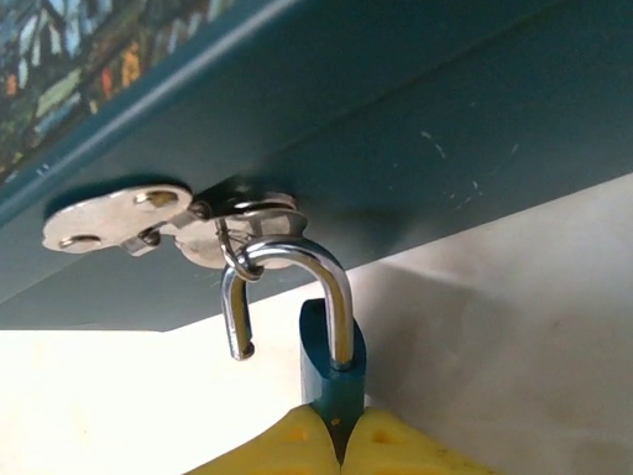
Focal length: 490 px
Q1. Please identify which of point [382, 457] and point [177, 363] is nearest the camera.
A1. Point [382, 457].

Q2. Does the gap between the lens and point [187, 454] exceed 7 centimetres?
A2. Yes.

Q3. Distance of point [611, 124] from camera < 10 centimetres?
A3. Yes.

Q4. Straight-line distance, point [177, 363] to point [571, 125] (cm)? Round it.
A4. ~12 centimetres.

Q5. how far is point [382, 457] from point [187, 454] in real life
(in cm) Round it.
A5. ~9 centimetres.

